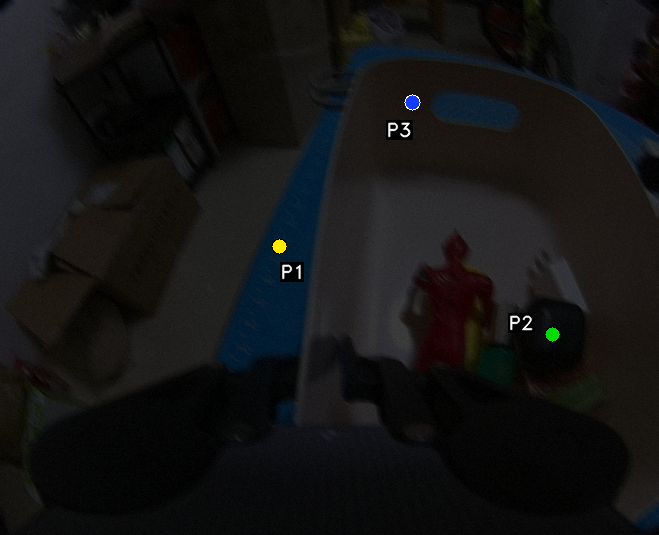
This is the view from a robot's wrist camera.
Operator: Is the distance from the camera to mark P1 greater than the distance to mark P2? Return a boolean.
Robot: true
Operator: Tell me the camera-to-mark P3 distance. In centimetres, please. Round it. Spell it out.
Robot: twenty-two centimetres
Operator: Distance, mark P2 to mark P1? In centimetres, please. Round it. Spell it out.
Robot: twenty-one centimetres
